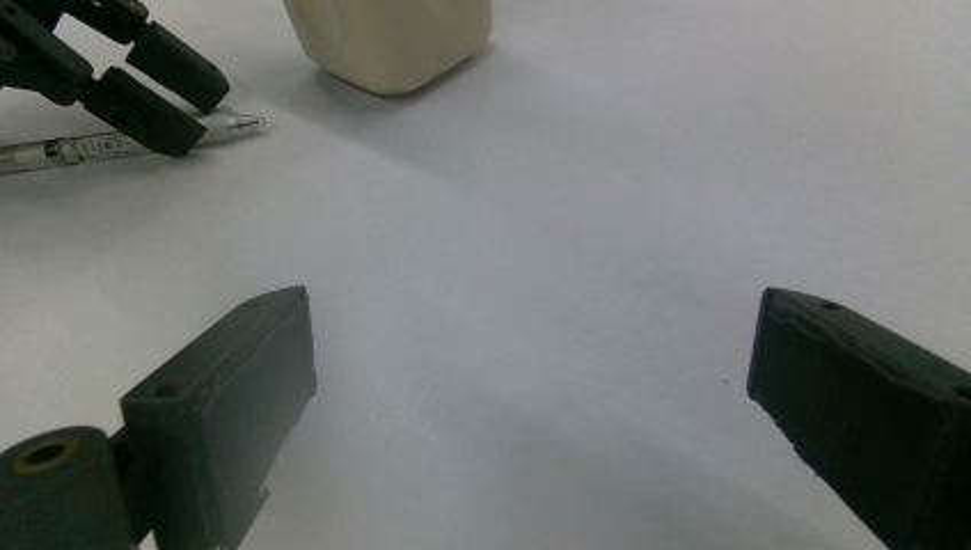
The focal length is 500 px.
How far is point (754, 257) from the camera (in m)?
0.16
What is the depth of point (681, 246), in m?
0.17
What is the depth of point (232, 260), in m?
0.18
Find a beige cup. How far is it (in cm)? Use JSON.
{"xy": [385, 42], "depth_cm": 21.0}
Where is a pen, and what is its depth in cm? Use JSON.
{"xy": [65, 152], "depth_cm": 22.1}
